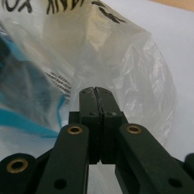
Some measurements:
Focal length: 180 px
### How much more distant from the viewpoint is the surface at <189, 149> than the surface at <127, 160>? A rough figure will do. Don't use digits.
four inches

### What's the z-distance of the surface at <104, 154> from the camera? A rough figure will do. Don't use digits.
three inches

### The surface at <176, 118> — depth? A rough figure will do. Don't use digits.
eight inches

### how far between the surface at <176, 118> and the surface at <104, 154>
A rough figure will do. Don't use digits.
five inches

